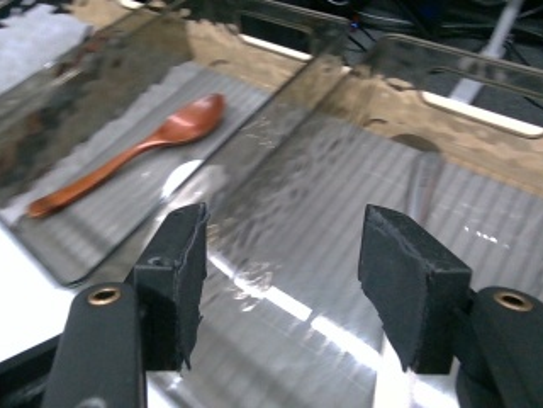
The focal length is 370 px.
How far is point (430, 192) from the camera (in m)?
0.26
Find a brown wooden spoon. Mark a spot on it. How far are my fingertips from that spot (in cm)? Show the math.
Where the fingertips would meet: pixel (276, 232), depth ≈ 11.2 cm
Brown wooden spoon: pixel (143, 148), depth ≈ 31.2 cm
Ahead = object depth - fingertip depth = 31.2 - 11.2 = 20.0 cm
Right of the fingertips ≈ -9.6 cm
Down from the fingertips ≈ -5.6 cm
Total distance = √(ahead² + right² + down²) = √(20.0² + (-9.6)² + (-5.6)²) = 22.9 cm
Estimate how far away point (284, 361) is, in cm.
20.9
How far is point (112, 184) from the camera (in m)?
0.30
